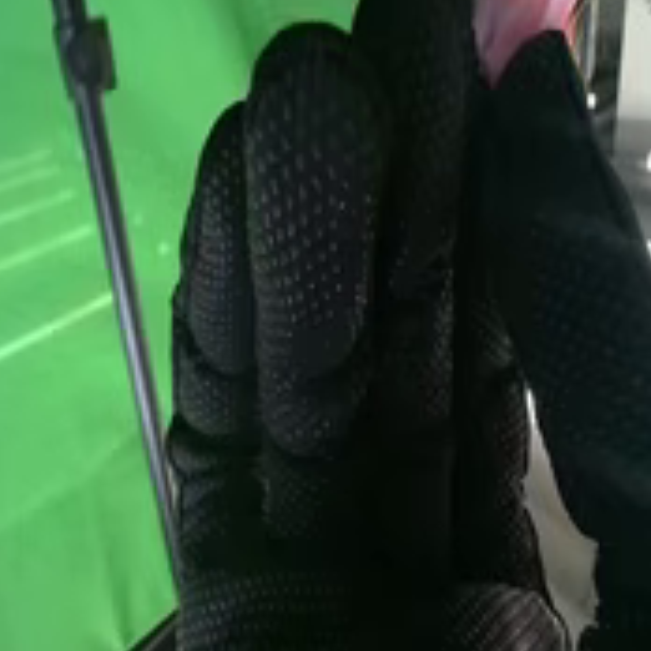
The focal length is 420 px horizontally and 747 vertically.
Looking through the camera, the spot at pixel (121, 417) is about 115.8 centimetres away.
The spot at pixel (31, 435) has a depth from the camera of 104.8 centimetres.
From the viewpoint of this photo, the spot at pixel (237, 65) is 118.9 centimetres away.
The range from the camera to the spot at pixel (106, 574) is 118.2 centimetres.
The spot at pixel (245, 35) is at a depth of 118.9 centimetres.
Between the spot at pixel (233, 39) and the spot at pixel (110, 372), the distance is 59.5 centimetres.
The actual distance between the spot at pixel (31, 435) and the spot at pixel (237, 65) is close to 72.9 centimetres.
